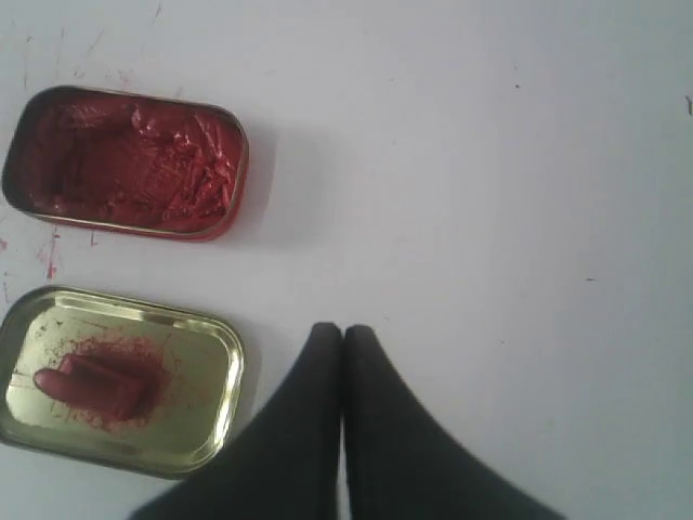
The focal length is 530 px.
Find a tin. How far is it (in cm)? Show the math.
Location: (131, 163)
Endpoints: (116, 230), (134, 95)
Span in the image = √((134 - 116)² + (230 - 95)²) = 136 px
Physical span ≈ 8.2 cm
Depth = focal length · physical span / span in the image = 530 · 8.2 / 136 = 32.0 cm
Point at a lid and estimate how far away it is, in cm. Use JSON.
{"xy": [207, 416], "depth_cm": 29.0}
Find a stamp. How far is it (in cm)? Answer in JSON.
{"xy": [92, 384], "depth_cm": 29.0}
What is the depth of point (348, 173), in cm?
33.5
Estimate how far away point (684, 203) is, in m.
0.335
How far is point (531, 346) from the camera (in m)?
0.309
